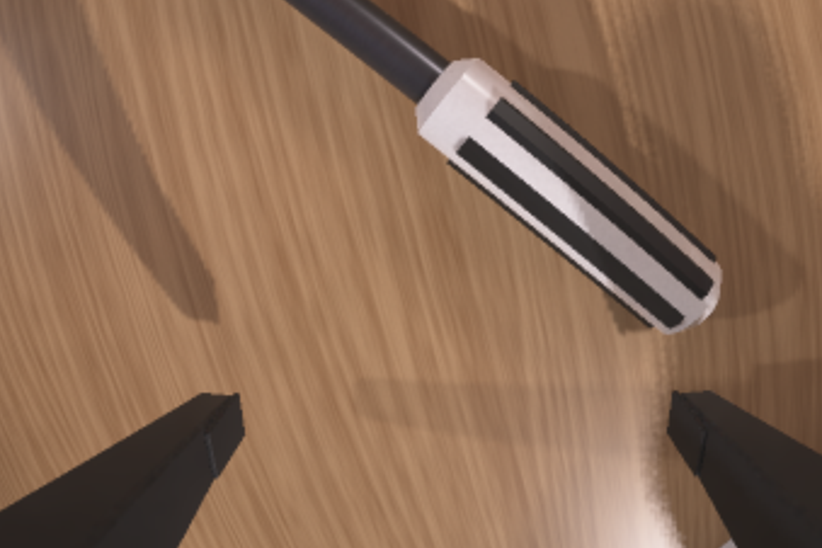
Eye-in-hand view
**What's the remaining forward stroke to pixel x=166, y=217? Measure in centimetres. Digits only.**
1.6

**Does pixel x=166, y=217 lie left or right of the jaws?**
left

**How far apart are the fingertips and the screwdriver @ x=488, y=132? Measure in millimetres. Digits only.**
53

